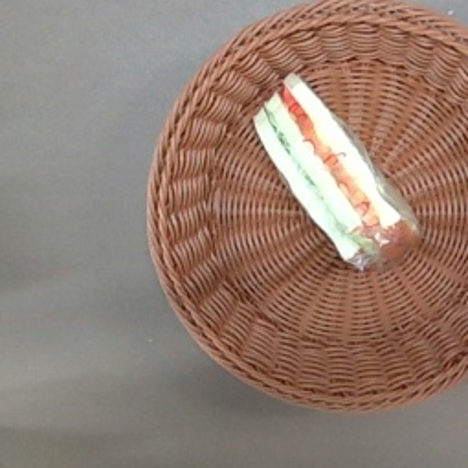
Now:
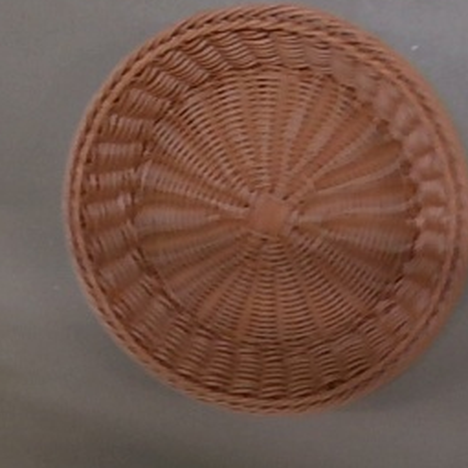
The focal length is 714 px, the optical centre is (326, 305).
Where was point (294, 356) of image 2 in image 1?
[407, 343]
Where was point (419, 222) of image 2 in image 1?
out of view
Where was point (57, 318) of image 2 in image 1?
[158, 370]
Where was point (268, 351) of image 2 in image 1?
[379, 345]
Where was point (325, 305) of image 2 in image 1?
[424, 285]
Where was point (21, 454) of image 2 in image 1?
out of view
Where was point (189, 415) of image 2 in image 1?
[311, 431]
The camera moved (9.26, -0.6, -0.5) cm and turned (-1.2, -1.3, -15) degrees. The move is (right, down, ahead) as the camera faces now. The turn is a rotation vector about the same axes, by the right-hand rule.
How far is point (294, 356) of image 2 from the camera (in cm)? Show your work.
Same point in image 1: (407, 343)
Lens distortion: small
Corrected for the turn = (407, 343) rotated by (1.2, 1.3, 15) degrees = (412, 350)
Shift in x = 412 - 294 = 118 px
Pixels from centre = 412 - 326 = 86 px
Depth = (focal length · move right - pixels from centre · move ahead) / shift = (714 · 9.26 - 86 · (-0.5)) / 118 = (6611.64 - (-43)) / 118 = 6654.64 / 118 = 56.4 cm
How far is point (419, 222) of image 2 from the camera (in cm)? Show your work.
Same point in image 1: out of view, so can't triangulate
Depth ≈ 52.7 cm
